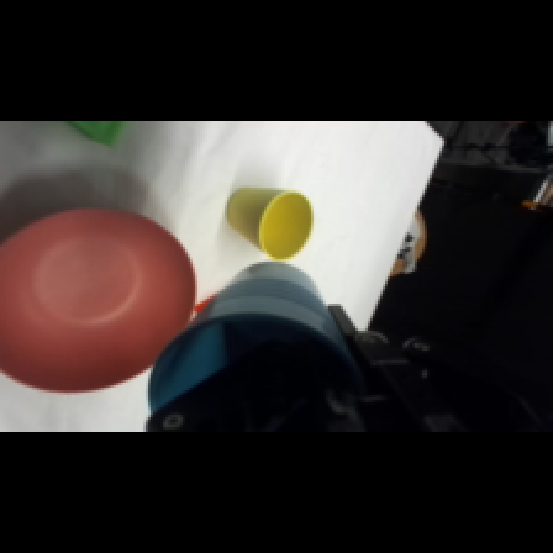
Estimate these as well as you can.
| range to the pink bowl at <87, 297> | 301 mm. |
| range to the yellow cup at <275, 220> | 393 mm. |
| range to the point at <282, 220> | 385 mm. |
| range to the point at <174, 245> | 286 mm. |
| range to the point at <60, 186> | 259 mm. |
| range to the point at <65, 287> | 286 mm. |
